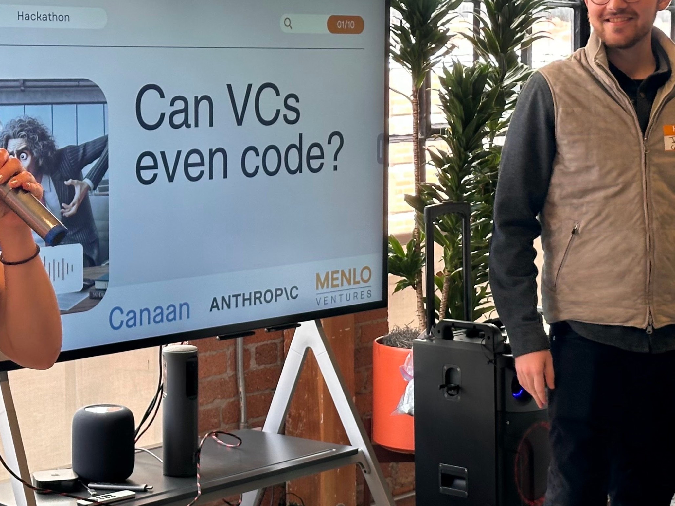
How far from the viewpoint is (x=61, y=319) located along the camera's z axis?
215 cm

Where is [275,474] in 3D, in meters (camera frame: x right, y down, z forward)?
(-0.13, 0.47, 2.44)

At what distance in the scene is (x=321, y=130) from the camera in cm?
260

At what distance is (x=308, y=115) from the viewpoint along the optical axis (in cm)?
258

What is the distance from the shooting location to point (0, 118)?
6.92 feet

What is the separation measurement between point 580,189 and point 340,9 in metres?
0.69

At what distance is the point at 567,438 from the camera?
8.29 ft

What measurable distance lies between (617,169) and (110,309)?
44.0 inches

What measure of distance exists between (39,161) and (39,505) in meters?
0.65

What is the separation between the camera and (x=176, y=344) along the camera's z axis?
2.66 meters

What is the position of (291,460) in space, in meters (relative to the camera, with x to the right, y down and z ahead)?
(-0.10, 0.45, 2.50)

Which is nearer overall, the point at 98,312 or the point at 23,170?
the point at 23,170

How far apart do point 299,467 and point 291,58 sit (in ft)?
2.95

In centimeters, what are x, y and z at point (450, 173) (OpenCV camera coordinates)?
(35, -24, 350)

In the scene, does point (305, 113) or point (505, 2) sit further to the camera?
point (505, 2)

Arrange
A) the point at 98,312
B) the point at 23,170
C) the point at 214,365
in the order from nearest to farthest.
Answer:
1. the point at 23,170
2. the point at 98,312
3. the point at 214,365

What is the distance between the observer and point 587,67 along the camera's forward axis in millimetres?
2531

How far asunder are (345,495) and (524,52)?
6.60ft

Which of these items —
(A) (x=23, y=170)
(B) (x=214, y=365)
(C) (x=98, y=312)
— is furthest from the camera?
(B) (x=214, y=365)

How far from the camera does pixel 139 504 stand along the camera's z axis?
222cm

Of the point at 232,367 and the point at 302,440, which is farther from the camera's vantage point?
the point at 232,367

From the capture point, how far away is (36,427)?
2958 millimetres

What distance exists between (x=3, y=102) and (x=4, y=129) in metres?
0.05
